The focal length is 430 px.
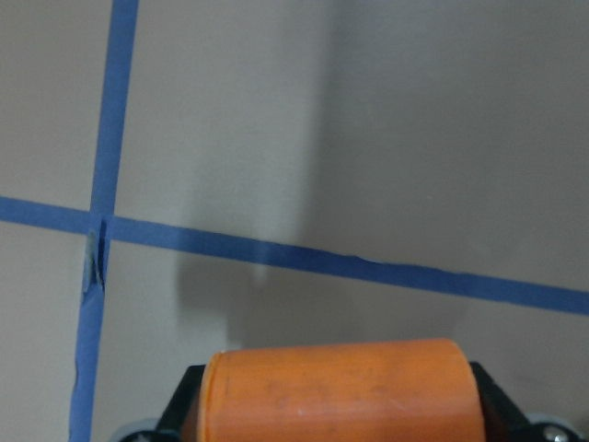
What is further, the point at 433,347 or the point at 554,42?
the point at 554,42

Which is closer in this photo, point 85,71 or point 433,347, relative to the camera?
point 433,347

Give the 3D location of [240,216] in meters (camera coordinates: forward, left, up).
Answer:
(0.174, 0.023, 0.002)

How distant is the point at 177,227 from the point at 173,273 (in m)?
0.02

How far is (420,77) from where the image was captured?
16.6cm

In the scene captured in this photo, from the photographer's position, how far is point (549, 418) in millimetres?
180

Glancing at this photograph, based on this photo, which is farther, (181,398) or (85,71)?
(85,71)

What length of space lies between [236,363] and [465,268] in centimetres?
10.2

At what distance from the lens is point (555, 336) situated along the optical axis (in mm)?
177

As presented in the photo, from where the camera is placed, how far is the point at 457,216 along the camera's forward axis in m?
0.17

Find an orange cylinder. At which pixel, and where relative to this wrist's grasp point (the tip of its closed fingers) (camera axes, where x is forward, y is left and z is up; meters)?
[340, 392], offset (-0.047, 0.001, 0.012)

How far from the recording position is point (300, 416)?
0.11m

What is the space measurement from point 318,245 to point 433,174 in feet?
0.18

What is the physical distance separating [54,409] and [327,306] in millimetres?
129

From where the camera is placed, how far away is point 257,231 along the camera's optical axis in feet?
0.57

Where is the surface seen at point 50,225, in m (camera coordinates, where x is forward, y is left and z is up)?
(0.176, 0.102, -0.001)

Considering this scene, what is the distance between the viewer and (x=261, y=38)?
0.17 meters

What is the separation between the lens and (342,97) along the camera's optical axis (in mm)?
167
